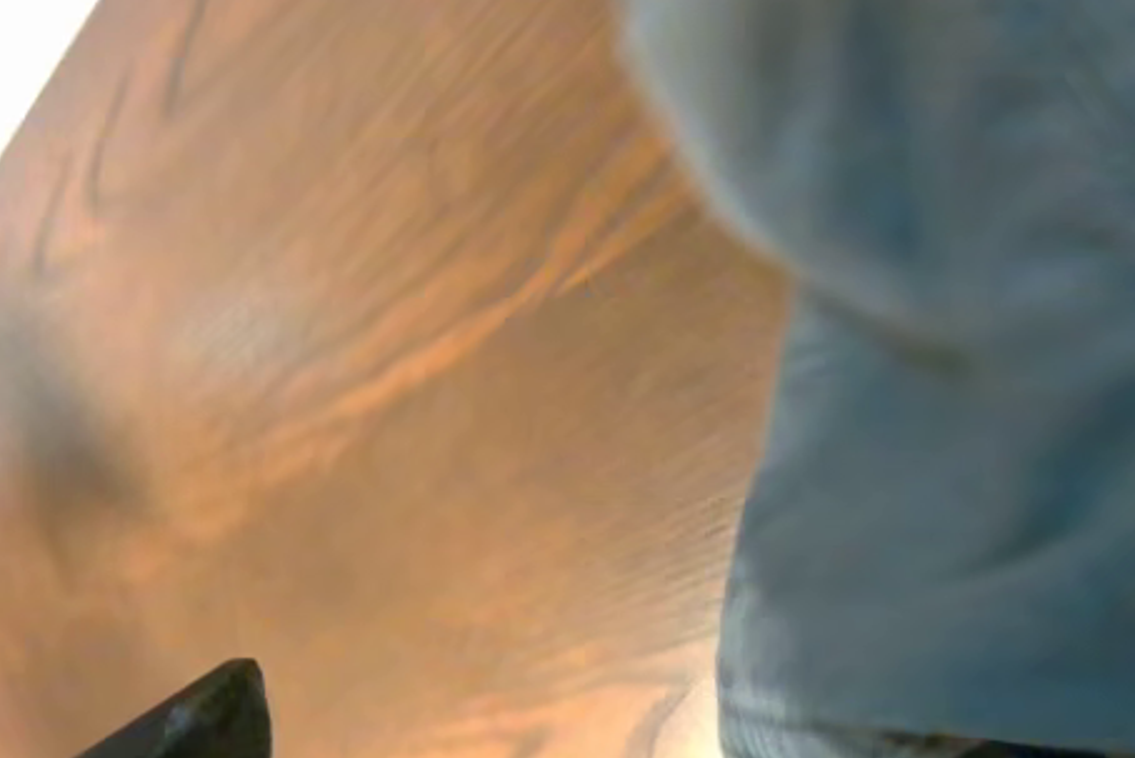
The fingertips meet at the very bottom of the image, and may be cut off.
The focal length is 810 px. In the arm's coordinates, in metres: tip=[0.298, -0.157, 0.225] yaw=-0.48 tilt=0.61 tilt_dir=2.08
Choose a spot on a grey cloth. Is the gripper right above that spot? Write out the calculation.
Grey cloth: pixel (1048, 166)
Spot straight below the gripper: (905, 460)
Gap right in the picture ≈ 0.040 m
Gap up in the picture ≈ 0.102 m
Picture right, in the arm's axes = (cos(yaw), sin(yaw)) = (cos(-0.48), sin(-0.48)) = (0.887, -0.462)
Picture up, in the arm's axes = (-sin(yaw), cos(yaw)) = (0.462, 0.887)
Move = gap right · picture right + gap up · picture up = 0.040 · (0.887, -0.462) + 0.102 · (0.462, 0.887) = (0.083, 0.072) m
Goal = tip + move = (0.298, -0.157) + (0.083, 0.072) = (0.381, -0.085) m
Distance to move = √(0.083² + 0.072²) = 0.110 m
Lined up (within 0.02 m)? 0.110 ≥ 0.02, so no
